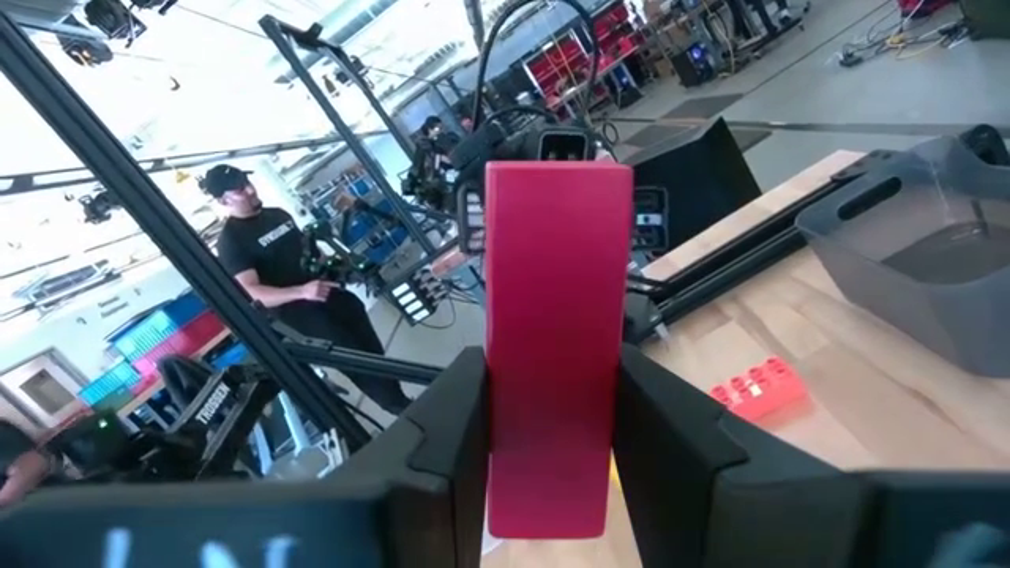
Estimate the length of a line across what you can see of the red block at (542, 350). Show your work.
Actual span ≈ 2.3 cm
Edge pixels: (488, 350), (617, 350)
Span in pixels = 617 - 488 = 129 px
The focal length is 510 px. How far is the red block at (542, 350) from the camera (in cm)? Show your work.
Depth = focal length × actual span / span in pixels = 510 × 2.3 / 129 = 9.1 cm
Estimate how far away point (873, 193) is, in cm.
47.8
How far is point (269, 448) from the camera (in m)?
2.276
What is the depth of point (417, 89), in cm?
471.5
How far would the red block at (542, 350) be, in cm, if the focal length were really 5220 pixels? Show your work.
Depth = focal length × actual span / span in pixels = 5220 × 2.3 / 129 = 93.1 cm
